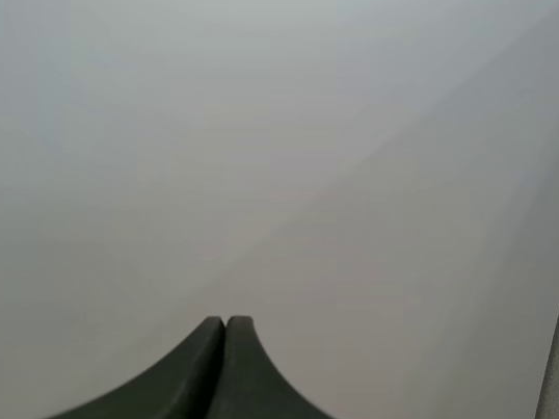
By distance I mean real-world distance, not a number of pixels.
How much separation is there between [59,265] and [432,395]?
40.3 centimetres

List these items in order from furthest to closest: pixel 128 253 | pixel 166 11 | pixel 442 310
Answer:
pixel 442 310, pixel 128 253, pixel 166 11

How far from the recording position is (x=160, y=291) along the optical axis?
0.340 m

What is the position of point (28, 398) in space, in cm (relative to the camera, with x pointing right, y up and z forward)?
(-21.7, -16.4, 33.5)

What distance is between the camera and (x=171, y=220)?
1.076 ft

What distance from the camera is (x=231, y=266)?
13.74 inches

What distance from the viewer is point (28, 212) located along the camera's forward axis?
11.87 inches

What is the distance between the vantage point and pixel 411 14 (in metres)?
0.325

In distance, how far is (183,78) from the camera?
0.991ft

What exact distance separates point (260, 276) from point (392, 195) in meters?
0.139

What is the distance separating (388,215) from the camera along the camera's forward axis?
37.0 cm

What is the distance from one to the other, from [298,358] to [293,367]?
0.037ft

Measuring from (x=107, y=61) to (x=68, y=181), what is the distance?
93mm

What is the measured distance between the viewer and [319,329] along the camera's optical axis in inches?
15.16

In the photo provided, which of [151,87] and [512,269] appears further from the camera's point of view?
[512,269]

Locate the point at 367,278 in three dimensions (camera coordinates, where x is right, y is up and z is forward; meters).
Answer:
(0.083, -0.066, 0.383)

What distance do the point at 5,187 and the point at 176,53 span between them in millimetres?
161

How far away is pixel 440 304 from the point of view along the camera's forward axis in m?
0.410

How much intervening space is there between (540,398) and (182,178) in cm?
47.4

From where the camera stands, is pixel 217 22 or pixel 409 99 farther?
pixel 409 99

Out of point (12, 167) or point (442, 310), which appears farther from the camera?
point (442, 310)

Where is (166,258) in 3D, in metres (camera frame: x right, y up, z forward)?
(-0.094, -0.041, 0.335)

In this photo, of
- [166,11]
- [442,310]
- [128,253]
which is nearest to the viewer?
[166,11]
